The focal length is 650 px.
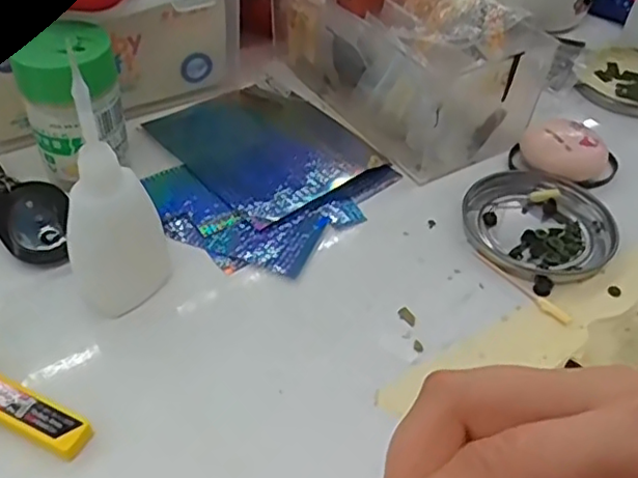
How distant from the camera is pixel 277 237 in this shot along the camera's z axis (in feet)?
1.12

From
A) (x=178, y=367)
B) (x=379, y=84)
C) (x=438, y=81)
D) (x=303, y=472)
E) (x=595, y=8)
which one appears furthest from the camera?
(x=595, y=8)

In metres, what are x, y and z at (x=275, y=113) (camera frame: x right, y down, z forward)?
(-0.029, -0.083, 0.429)

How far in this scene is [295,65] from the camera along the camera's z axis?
0.45 metres

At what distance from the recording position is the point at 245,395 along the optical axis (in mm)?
273

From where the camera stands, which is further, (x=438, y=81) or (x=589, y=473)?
(x=438, y=81)

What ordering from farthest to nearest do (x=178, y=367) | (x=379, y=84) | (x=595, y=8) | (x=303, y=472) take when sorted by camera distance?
(x=595, y=8) > (x=379, y=84) > (x=178, y=367) > (x=303, y=472)

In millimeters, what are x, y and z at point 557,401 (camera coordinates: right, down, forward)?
(57, 39, 158)

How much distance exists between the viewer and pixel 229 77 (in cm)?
43.7

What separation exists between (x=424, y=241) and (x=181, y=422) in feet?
0.52

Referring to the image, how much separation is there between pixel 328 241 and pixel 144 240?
0.10m

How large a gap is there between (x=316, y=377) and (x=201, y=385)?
1.93 inches

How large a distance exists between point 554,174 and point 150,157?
23.5 centimetres

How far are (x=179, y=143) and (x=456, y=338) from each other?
20.0cm

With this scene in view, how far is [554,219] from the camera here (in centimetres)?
36.7

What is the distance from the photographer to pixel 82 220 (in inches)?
10.62

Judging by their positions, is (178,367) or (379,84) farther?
(379,84)

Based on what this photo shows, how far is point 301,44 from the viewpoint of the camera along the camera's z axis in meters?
0.44

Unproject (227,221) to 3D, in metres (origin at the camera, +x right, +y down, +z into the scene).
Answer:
(-0.049, -0.009, 0.346)

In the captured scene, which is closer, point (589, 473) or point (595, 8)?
point (589, 473)

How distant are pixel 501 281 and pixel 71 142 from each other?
232 mm

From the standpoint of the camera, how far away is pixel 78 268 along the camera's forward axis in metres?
0.29

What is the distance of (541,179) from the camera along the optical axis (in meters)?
0.38
